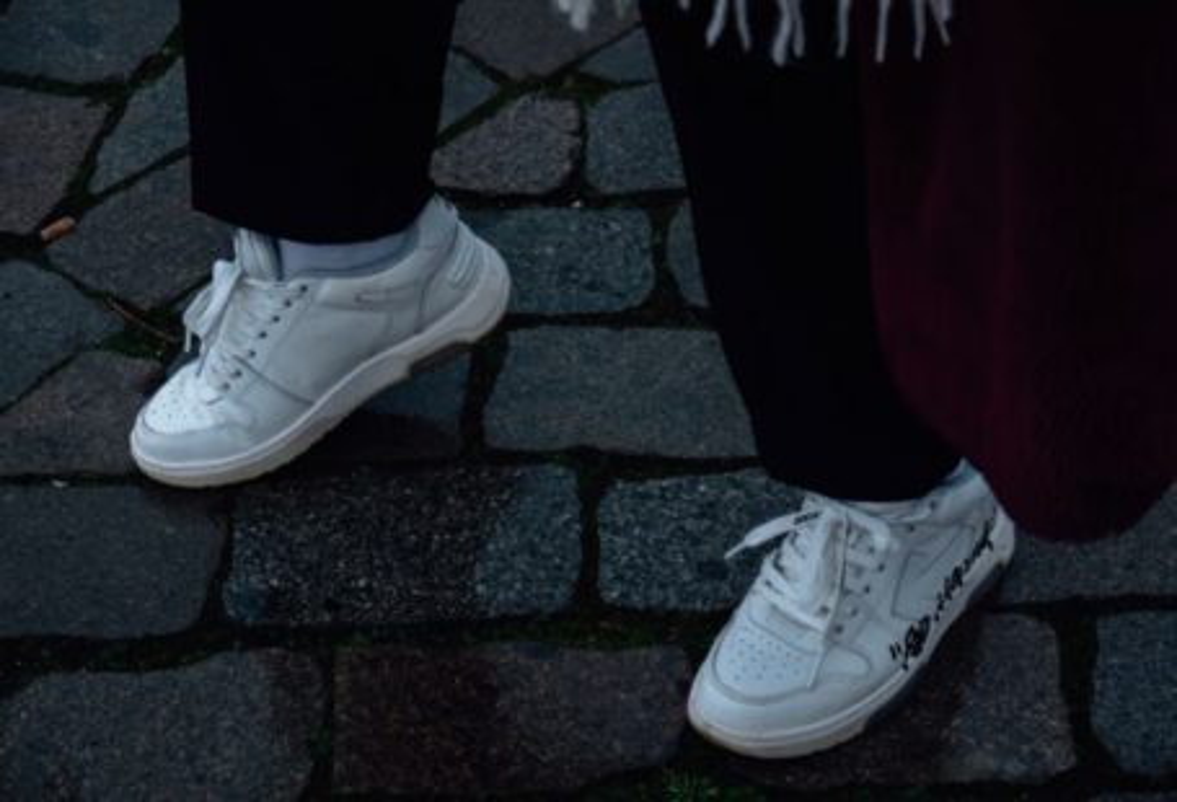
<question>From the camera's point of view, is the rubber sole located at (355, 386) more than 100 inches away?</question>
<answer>no</answer>
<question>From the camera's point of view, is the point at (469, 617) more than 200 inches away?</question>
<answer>no</answer>
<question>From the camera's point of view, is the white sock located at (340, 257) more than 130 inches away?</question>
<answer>no</answer>
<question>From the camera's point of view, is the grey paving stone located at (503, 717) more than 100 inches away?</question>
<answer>no</answer>
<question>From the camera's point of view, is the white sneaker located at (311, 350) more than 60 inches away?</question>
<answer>yes</answer>
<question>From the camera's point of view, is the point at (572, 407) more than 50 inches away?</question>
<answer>yes</answer>
